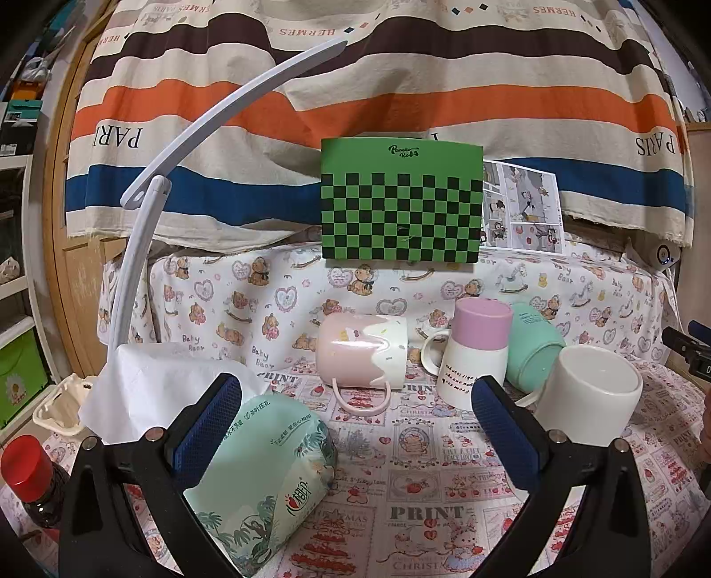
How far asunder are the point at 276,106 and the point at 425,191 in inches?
9.05

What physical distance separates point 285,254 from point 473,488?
12.34 inches

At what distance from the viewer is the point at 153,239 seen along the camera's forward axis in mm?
313

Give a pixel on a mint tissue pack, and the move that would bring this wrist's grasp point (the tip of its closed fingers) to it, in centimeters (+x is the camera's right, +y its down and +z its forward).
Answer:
(262, 480), offset (-5.4, 7.4, -0.1)

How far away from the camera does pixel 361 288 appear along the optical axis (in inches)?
12.39

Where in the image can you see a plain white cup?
(589, 394)

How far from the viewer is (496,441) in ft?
0.260

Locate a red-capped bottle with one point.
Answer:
(29, 476)

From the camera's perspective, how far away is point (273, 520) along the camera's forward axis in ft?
0.362

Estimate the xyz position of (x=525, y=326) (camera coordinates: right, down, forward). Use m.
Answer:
(0.195, 0.034, 0.267)

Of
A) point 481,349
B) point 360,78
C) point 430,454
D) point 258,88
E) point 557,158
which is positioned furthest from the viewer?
point 557,158

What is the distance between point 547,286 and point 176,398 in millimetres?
404

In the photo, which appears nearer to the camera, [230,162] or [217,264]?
[230,162]

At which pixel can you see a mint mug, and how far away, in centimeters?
(531, 345), 24.4 centimeters

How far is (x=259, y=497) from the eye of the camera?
117mm

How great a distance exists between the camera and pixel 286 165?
0.330 metres

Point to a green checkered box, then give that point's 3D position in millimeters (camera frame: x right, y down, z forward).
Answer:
(400, 205), at (48, -95, 268)

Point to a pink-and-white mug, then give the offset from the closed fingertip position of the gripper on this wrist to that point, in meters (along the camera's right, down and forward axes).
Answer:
[361,351], offset (0.007, 0.019, 0.134)

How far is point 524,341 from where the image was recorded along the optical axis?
0.254 m

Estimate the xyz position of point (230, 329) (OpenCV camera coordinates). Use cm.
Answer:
(-17.4, 4.5, 35.6)

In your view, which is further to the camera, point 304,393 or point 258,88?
point 304,393

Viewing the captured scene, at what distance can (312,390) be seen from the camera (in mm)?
297

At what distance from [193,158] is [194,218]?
0.280 feet
